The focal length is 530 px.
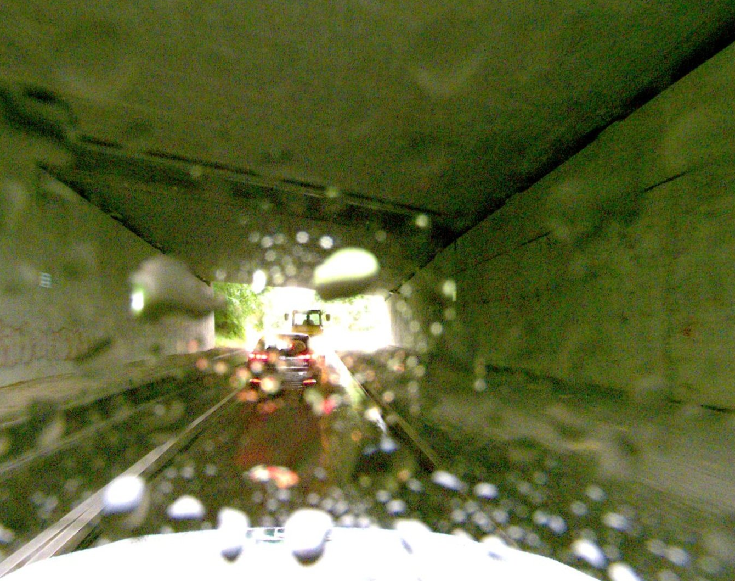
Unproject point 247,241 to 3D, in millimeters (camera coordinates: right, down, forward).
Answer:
(-6134, -2378, 25996)

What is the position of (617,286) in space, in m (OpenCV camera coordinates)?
(4.98, -0.04, 11.99)

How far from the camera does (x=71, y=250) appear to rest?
620 inches

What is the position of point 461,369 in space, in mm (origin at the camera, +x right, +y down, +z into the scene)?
(2910, 2595, 18061)

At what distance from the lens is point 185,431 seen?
24.8 ft

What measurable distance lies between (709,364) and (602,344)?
3.14m

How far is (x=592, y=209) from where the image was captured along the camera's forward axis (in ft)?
42.9

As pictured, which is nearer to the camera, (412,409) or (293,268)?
(412,409)

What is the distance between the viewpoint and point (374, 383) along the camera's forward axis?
549 inches

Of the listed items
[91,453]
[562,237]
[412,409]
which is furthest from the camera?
[562,237]

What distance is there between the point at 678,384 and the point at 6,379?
1439 cm

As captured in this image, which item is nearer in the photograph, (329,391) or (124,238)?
(329,391)

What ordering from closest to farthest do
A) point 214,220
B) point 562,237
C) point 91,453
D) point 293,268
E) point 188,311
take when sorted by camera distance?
point 91,453 → point 562,237 → point 214,220 → point 188,311 → point 293,268

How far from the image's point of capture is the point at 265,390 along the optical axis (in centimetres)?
1102

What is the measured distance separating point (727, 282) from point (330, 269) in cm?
2639

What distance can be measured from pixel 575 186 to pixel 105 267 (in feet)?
50.7

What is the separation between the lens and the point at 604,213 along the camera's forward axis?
12589 millimetres

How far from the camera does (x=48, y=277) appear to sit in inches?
557

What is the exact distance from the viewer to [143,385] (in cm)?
1381

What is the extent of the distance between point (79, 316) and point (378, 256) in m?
17.7

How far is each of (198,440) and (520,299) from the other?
12.4 metres

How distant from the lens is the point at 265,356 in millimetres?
11147

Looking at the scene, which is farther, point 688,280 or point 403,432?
point 688,280
